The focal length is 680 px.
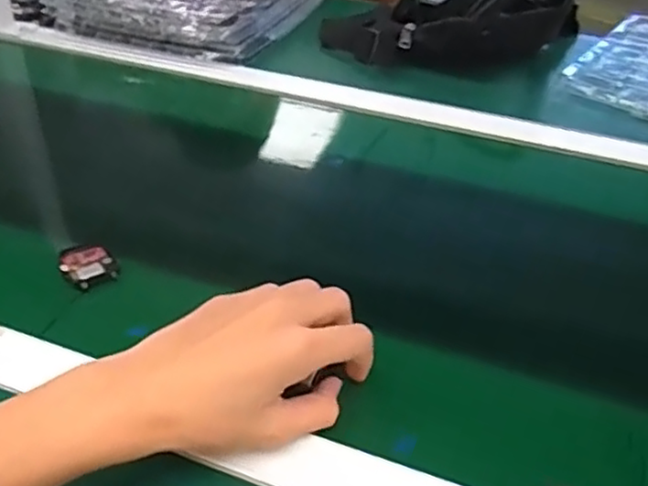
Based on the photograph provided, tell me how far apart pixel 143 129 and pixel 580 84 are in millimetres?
943

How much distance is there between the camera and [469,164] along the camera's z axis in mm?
1003

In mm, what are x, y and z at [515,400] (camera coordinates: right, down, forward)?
(333, 274, 1190)

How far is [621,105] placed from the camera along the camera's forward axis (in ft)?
2.475

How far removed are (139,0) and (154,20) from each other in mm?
33

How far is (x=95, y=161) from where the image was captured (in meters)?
1.406

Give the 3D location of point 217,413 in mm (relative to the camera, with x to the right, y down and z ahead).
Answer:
(-55, 87, 351)

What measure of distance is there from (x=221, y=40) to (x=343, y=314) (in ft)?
1.561

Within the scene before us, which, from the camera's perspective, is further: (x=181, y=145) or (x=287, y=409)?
(x=181, y=145)

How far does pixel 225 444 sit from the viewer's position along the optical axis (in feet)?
1.171

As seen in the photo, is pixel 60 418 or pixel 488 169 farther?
pixel 488 169

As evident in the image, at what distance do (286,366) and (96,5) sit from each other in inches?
24.41

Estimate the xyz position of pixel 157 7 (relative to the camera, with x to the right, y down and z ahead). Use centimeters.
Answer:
(-20.0, -28.3, 81.9)

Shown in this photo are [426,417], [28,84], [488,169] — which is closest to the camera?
[28,84]

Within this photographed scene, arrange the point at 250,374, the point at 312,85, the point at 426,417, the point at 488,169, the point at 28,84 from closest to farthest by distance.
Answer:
the point at 250,374 < the point at 312,85 < the point at 28,84 < the point at 488,169 < the point at 426,417

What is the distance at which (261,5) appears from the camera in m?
0.838

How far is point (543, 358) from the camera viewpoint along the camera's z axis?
1279 millimetres

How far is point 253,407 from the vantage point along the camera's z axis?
0.361 metres

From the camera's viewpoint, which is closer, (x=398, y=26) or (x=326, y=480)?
(x=326, y=480)

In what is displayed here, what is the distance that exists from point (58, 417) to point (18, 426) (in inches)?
0.68

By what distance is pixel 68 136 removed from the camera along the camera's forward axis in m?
1.344

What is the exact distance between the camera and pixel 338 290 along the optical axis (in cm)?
42.3
